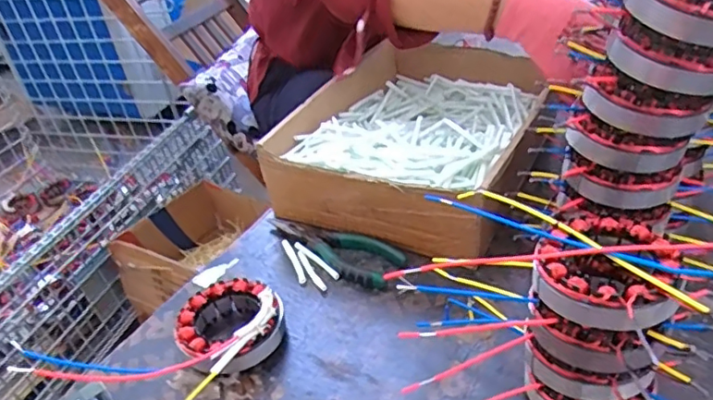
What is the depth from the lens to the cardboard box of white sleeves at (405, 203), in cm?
67.4
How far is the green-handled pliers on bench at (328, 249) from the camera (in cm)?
57.6
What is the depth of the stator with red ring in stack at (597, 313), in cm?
35.5
